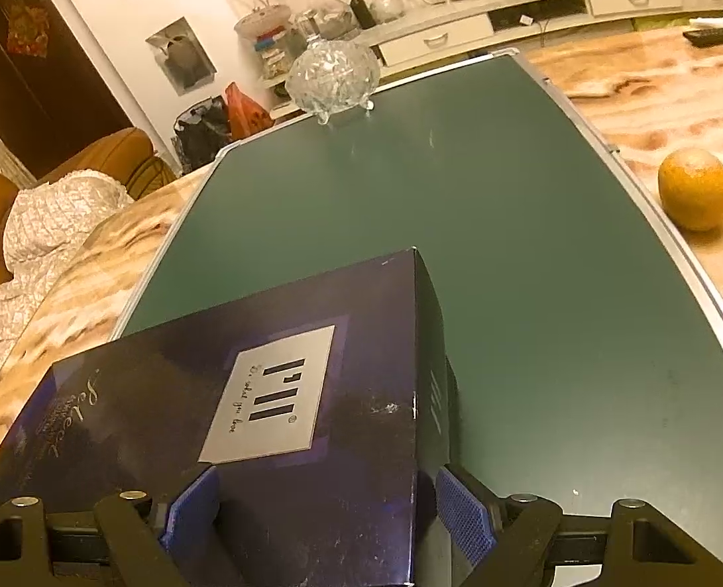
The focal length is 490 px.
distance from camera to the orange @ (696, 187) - 29.9 centimetres.
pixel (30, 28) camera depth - 216.2 centimetres.
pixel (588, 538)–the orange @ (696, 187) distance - 32.6 centimetres.
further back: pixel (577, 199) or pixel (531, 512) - Pixel (577, 199).
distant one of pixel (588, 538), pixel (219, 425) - Pixel (219, 425).
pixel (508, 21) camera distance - 178.2 centimetres.
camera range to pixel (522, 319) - 32.2 centimetres.
